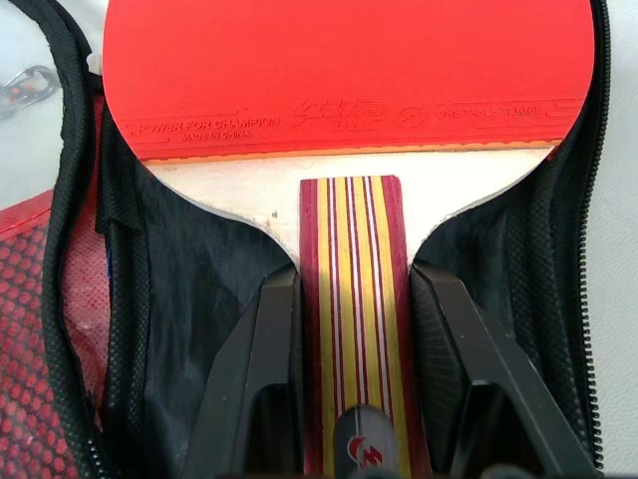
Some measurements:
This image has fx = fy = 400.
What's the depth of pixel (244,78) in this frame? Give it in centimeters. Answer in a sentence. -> The camera is separated from pixel (244,78) by 10.9 centimeters.
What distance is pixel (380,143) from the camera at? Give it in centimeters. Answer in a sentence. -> Measured from the camera, pixel (380,143) is 10.2 centimeters away.
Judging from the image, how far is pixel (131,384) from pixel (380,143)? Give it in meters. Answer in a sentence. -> Between pixel (131,384) and pixel (380,143), the distance is 0.094 meters.
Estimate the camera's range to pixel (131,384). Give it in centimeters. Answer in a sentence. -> Looking through the camera, pixel (131,384) is about 10.7 centimeters away.
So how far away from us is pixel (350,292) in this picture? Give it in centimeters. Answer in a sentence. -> Pixel (350,292) lies at roughly 8.2 centimeters from the camera.
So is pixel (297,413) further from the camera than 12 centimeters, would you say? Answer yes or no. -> No.
